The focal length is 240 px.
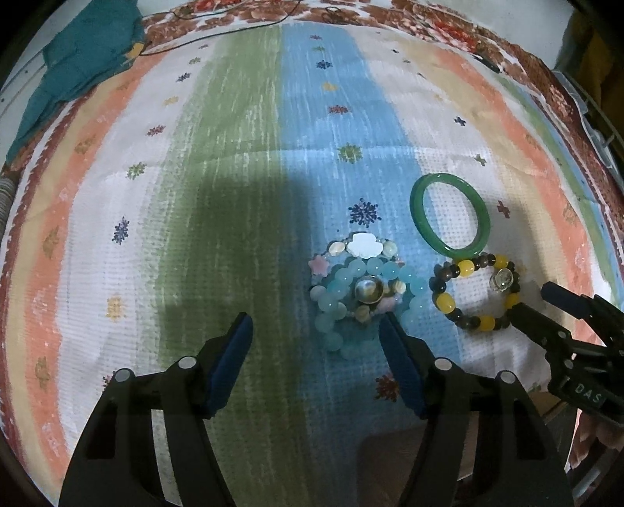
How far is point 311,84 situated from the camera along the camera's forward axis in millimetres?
215

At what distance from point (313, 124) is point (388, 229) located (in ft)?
0.380

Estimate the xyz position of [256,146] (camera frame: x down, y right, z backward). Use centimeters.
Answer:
(-9.1, -4.9, -17.8)

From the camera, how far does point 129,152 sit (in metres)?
0.167

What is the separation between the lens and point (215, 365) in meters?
0.074

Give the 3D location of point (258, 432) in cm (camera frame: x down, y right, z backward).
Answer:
(9.9, -3.3, -10.6)

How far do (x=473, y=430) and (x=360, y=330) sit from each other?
4.73 inches

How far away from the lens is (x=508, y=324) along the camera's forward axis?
13.7cm

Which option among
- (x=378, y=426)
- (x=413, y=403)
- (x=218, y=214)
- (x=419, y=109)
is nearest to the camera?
(x=413, y=403)

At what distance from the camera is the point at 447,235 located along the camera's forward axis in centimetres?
16.1

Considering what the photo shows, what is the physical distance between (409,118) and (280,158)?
14.2 cm

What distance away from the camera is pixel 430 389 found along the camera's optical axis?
65 mm

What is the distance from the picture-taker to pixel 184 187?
0.520 ft

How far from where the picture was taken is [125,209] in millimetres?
146

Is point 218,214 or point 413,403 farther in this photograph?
point 218,214

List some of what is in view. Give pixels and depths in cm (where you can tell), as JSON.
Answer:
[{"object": "light-blue bead bracelet", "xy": [343, 274]}, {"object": "thin black cable", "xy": [212, 35]}, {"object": "teal cloth", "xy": [78, 66]}, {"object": "striped cloth", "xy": [234, 195], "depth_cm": 16.1}]

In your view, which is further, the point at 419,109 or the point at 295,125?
the point at 419,109

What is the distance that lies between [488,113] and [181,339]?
0.447 m
